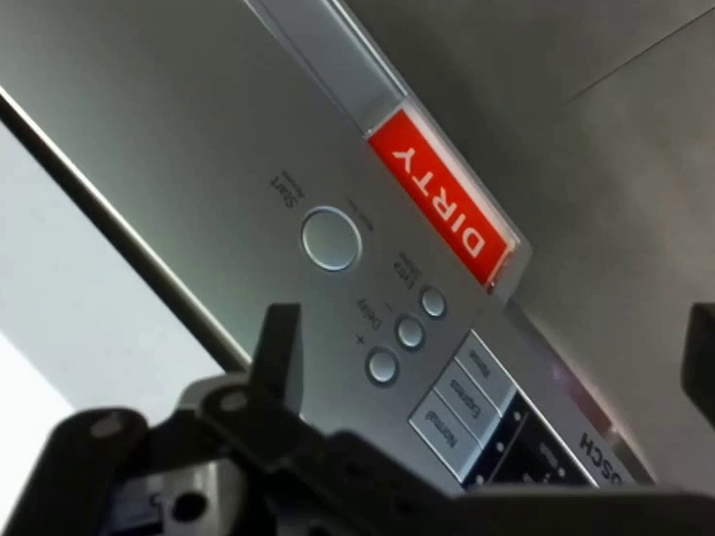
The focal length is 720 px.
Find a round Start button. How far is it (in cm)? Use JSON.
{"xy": [331, 240], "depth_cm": 23.2}
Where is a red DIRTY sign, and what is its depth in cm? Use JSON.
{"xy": [438, 196], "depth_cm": 28.7}
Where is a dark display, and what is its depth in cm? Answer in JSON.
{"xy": [536, 463], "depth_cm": 25.5}
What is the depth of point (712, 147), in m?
0.860
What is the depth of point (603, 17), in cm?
83.5
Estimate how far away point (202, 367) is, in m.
0.197
